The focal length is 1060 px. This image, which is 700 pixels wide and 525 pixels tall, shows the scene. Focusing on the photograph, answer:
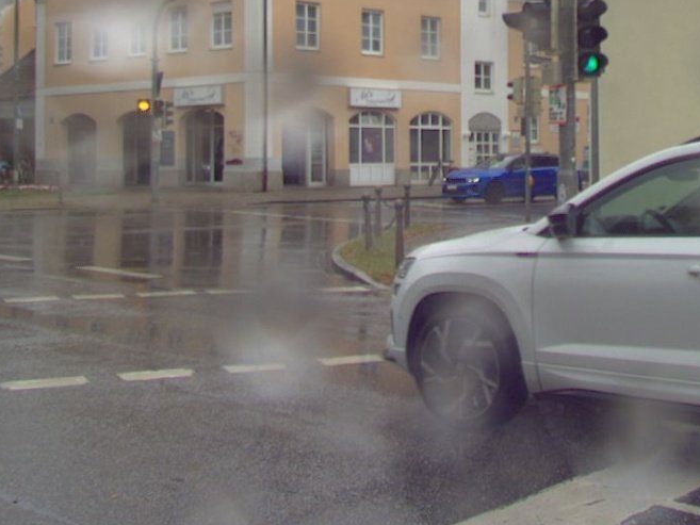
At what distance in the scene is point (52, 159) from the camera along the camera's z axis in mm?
43101

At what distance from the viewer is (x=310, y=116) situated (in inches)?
1524

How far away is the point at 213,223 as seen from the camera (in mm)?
39980

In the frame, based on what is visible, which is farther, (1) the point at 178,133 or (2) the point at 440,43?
(2) the point at 440,43

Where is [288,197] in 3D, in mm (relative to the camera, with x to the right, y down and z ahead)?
(-2041, -2104, 35354)

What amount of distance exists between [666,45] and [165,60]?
86.4 feet

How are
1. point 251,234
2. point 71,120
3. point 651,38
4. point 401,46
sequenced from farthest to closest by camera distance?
1. point 71,120
2. point 401,46
3. point 251,234
4. point 651,38

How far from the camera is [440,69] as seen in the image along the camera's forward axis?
41.3 m

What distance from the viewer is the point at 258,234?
120ft

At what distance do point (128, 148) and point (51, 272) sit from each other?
6.46 metres

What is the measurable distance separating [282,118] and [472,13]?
1044 cm

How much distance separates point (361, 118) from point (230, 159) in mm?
5332

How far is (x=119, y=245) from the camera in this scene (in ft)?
135

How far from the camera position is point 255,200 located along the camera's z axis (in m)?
33.9

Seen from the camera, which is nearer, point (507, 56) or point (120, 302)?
point (120, 302)

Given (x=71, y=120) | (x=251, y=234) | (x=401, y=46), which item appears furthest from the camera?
(x=71, y=120)

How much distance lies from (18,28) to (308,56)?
18.3m

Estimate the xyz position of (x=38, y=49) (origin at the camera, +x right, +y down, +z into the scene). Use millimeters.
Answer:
(-12819, -8527, 43295)

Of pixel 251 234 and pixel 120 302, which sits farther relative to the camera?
pixel 120 302

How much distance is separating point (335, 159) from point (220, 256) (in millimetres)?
5735

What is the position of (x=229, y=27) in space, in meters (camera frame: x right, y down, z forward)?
(-4.23, -8.06, 36.87)

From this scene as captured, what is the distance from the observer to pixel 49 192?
36909 mm

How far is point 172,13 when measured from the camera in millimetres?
38294
